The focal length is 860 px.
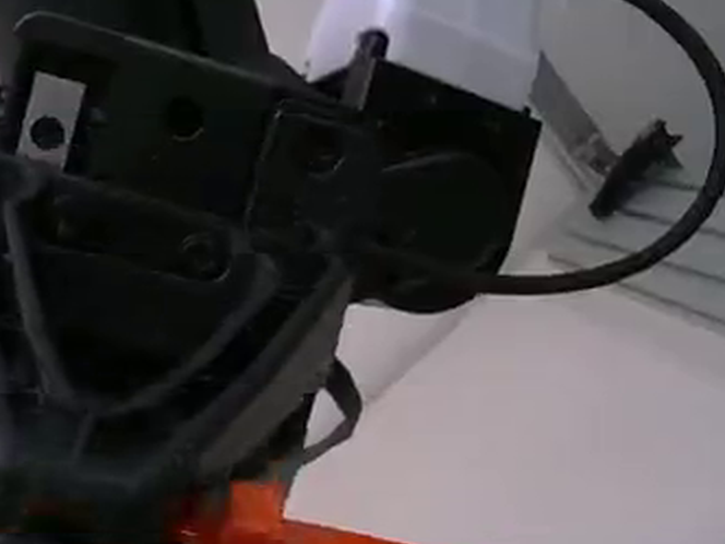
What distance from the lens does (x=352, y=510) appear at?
0.82 meters

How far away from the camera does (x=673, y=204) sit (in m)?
0.80

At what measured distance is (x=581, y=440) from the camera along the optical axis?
685mm

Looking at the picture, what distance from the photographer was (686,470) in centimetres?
59.4

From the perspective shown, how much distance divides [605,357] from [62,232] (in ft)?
2.22

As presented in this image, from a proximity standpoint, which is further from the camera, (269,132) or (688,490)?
(688,490)

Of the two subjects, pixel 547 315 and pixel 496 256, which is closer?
pixel 496 256

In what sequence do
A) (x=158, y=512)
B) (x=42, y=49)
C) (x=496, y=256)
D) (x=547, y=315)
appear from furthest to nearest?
(x=547, y=315) > (x=496, y=256) > (x=42, y=49) > (x=158, y=512)

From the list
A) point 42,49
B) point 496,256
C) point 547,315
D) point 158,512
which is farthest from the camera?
point 547,315

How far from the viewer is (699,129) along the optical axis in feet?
2.96

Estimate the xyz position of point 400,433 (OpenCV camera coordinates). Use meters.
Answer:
(0.037, 0.164, 0.868)

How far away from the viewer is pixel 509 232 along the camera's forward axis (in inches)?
9.74

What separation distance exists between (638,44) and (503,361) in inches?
13.47

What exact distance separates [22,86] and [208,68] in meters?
0.03

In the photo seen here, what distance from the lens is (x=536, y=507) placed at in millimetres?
659

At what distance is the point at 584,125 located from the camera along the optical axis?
909 mm

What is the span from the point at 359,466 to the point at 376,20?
0.68 m

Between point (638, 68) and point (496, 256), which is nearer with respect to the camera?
point (496, 256)

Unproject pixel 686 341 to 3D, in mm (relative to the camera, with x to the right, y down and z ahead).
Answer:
(250, 56, 698)

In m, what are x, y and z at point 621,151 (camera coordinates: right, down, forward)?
(0.259, -0.120, 0.914)

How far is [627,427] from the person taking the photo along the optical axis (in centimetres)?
66.5

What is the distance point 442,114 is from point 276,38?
64.4cm

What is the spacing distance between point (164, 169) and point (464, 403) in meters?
0.71
